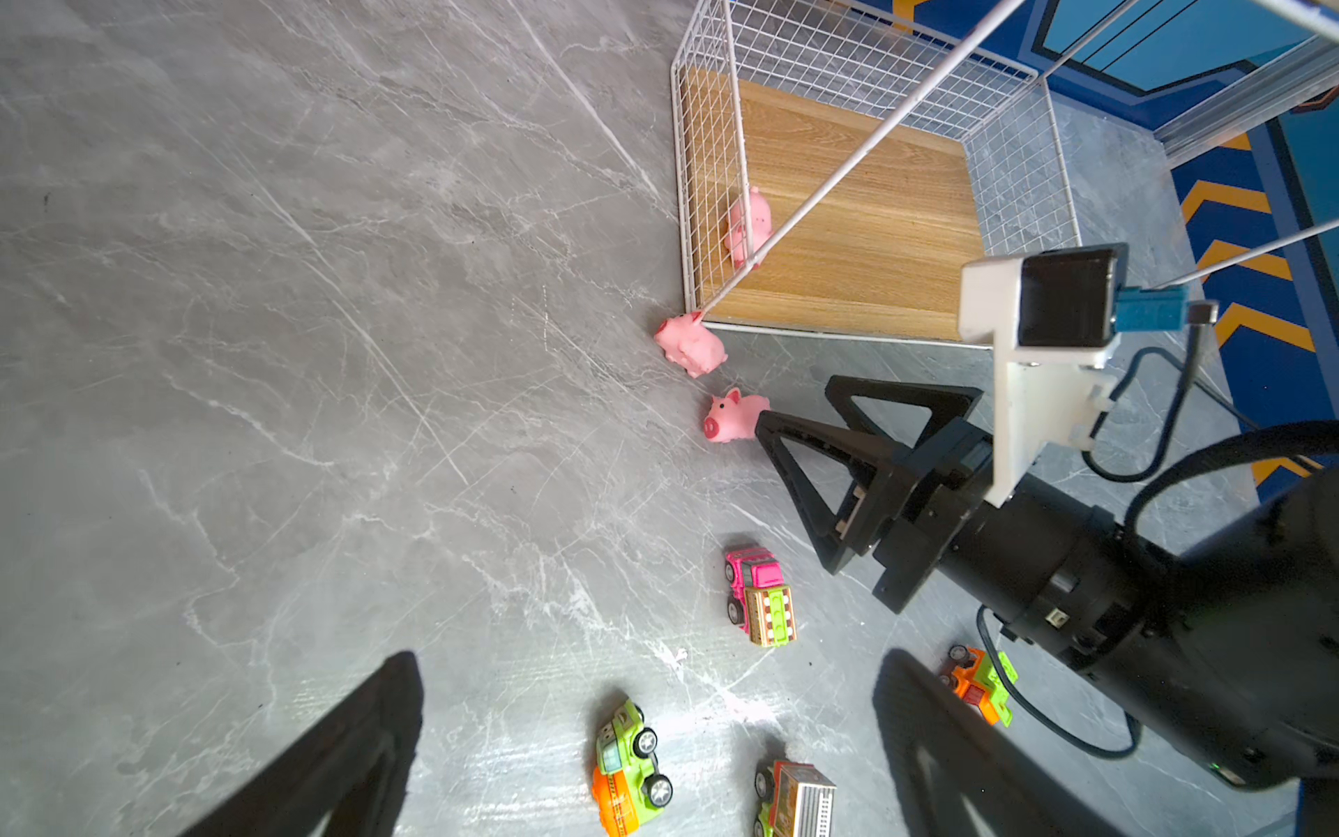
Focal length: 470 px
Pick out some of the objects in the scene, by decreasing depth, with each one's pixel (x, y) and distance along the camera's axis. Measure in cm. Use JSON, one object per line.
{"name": "green orange toy truck", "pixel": [970, 673], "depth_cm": 32.7}
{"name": "pink toy pig", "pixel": [762, 226], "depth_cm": 31.6}
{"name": "pink toy pig", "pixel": [684, 340], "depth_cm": 29.1}
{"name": "pink toy truck", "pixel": [759, 603], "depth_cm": 27.1}
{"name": "green orange toy truck", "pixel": [630, 791], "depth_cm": 23.7}

